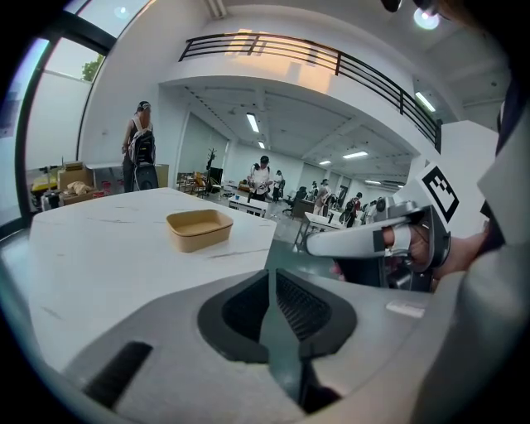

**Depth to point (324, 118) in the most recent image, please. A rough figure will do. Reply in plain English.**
Approximately 2.3m.

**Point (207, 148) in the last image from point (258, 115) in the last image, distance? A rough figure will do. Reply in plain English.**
2.3m

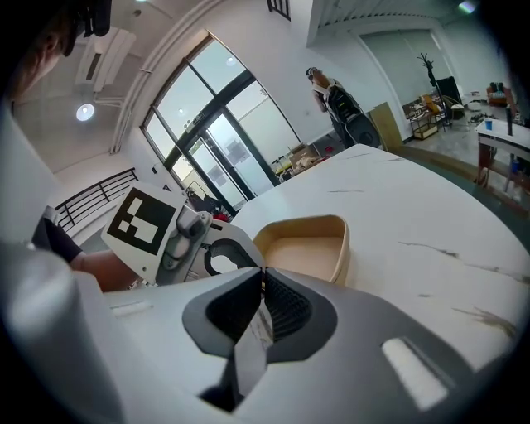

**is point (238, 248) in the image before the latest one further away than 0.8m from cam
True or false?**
false

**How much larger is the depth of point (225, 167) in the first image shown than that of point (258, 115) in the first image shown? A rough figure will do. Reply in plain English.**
Estimated 1.9m.

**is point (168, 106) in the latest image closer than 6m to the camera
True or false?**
true

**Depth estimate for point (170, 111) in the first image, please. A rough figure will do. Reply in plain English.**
Somewhere near 1.9m.

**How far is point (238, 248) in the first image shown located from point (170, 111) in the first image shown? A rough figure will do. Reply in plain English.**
Looks like 3.5m.

